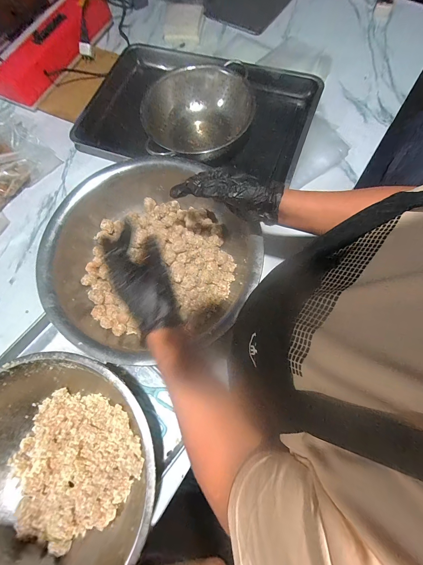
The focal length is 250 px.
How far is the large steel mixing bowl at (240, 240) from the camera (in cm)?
50.3
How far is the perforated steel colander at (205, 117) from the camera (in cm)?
62.5
